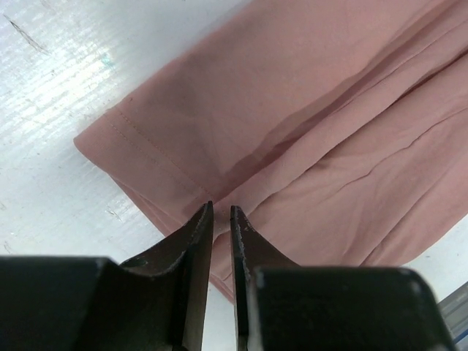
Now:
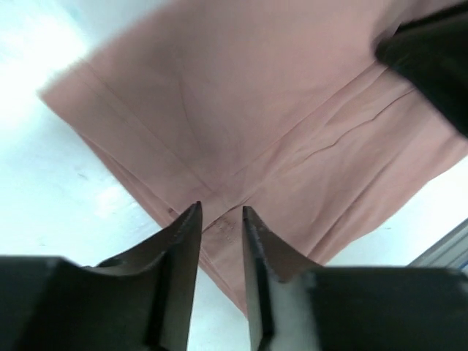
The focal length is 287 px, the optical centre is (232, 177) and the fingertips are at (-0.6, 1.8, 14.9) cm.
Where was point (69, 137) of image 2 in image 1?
[100, 179]
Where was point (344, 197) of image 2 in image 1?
[379, 227]
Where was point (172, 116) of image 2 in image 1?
[201, 153]
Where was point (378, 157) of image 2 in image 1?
[415, 185]
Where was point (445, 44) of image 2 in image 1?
out of view
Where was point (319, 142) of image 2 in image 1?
[353, 172]
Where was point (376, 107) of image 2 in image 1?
[413, 134]
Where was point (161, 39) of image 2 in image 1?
[191, 81]
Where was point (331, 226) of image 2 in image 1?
[365, 257]
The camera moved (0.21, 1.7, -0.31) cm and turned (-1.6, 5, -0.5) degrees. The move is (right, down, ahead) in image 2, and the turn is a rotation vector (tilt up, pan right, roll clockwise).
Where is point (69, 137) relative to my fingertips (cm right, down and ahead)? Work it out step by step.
In image 1: (100, 179)
Lens distortion: small
Without the rotation = (100, 179) rotated by (1.6, -5, 0.5) degrees = (68, 170)
Shift in y = 170 − 137 = 33 px
Pixels from centre = 170 − 177 = -7 px
Depth = (focal length × move down − pixels from centre × move ahead) / shift = (287 × 1.7 − (-7) × (-0.31)) / 33 = (487.9 − 2.17) / 33 = 485.73 / 33 = 14.7 cm
Right of the camera ≈ -8.5 cm
Down from the camera ≈ -2.0 cm
From the fingertips = (right, down, depth) − fingertips = (-8.5, -2.0, 14.7) − (-0.6, 1.8, 14.9) = (-7.9, -3.8, -0.2) cm
Would the fingertips close on that exact spot? no
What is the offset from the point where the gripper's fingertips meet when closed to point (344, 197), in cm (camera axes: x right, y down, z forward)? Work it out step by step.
In image 1: (379, 227)
Lens distortion: small
Without the rotation = (379, 227) rotated by (1.6, -5, 0.5) degrees = (348, 218)
Shift in y = 218 − 197 = 21 px
Pixels from centre = 218 − 177 = 41 px
Depth = (focal length × move down − pixels from centre × move ahead) / shift = (287 × 1.7 − 41 × (-0.31)) / 21 = (487.9 − (-12.71)) / 21 = 500.61 / 21 = 23.8 cm
Right of the camera = (x − centre x) × depth / focal length = (344 − 232) × 23.8 / 287 = 9.3 cm
Down from the camera = (y − centre y) × depth / focal length = (197 − 177) × 23.8 / 287 = 1.7 cm
From the fingertips = (right, down, depth) − fingertips = (9.3, 1.7, 23.8) − (-0.6, 1.8, 14.9) = (9.9, -0.1, 8.9) cm
Would the fingertips close on that exact spot? no
